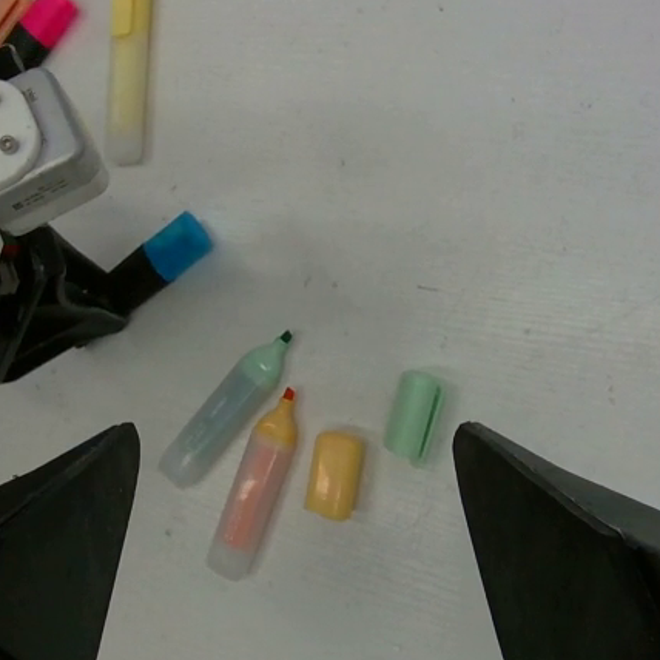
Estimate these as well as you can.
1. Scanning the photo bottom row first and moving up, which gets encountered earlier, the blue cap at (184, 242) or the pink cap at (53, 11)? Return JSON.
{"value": "the blue cap"}
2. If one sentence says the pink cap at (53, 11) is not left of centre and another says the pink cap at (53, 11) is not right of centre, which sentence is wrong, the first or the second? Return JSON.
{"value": "the first"}
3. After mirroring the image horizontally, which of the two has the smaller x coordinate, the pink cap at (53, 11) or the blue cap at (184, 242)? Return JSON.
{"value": "the blue cap"}
